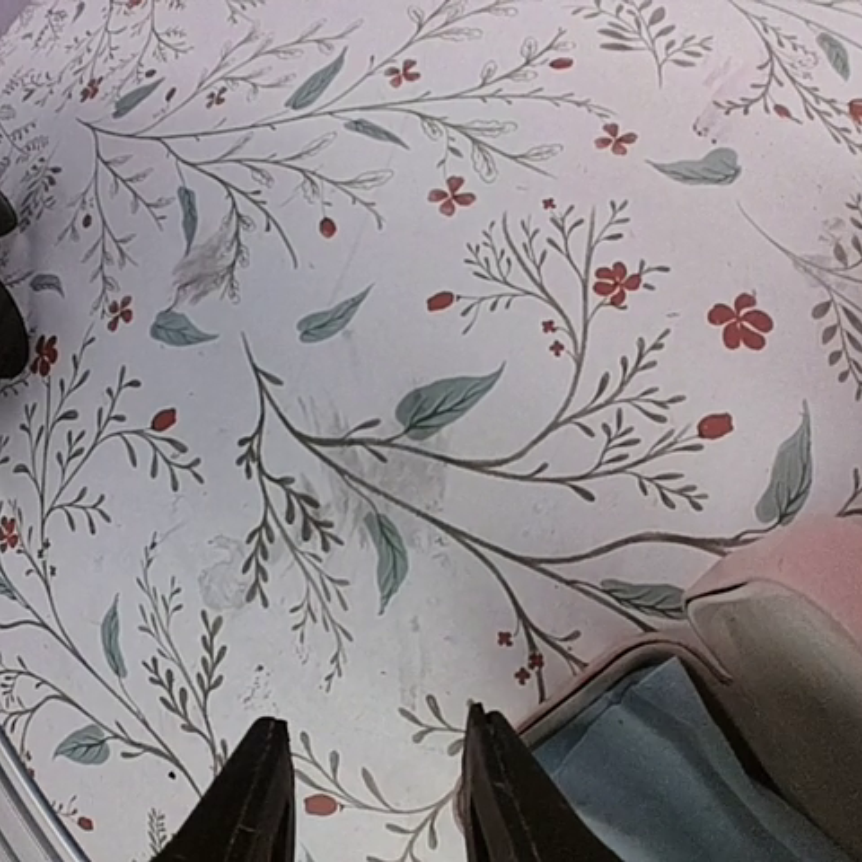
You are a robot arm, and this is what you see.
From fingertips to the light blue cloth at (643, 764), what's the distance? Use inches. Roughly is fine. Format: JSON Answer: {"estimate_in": 3}
